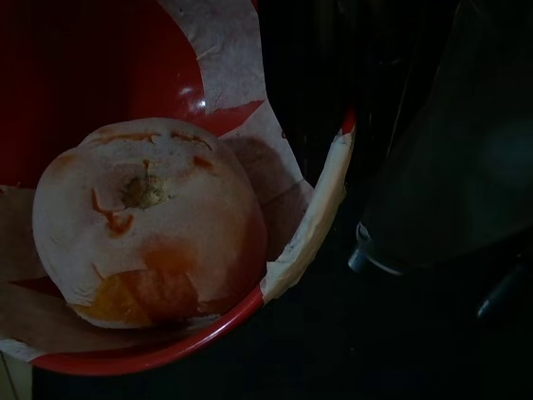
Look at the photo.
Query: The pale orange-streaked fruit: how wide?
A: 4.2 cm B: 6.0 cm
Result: B
